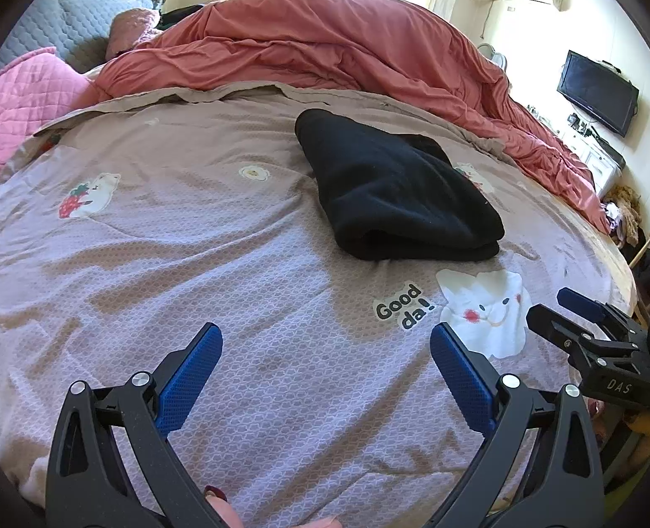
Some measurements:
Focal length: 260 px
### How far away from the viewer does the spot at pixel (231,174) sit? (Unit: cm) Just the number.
26.0

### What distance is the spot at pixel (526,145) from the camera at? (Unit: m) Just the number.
0.581

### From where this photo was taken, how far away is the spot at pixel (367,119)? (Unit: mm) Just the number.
472

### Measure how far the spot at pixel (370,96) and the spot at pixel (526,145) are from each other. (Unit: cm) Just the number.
55.5

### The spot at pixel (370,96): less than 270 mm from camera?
Nope.

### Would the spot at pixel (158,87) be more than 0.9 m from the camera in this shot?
Nope.

